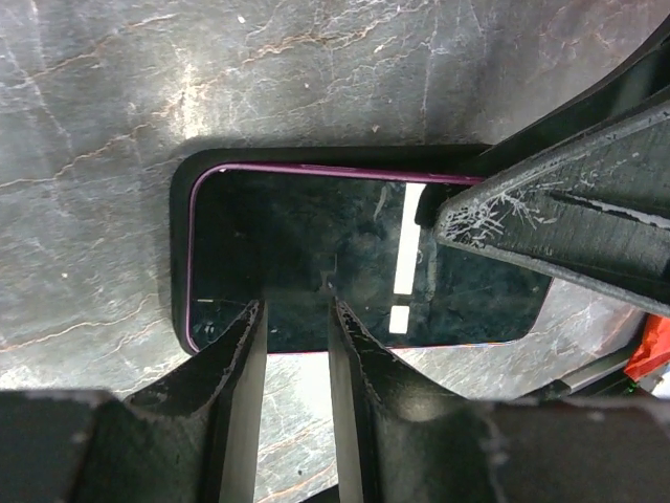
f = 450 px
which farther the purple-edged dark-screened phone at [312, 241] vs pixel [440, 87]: pixel [440, 87]
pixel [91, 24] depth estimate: 4 inches
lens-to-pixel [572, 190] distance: 5 inches
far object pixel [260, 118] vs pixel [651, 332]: pixel [651, 332]
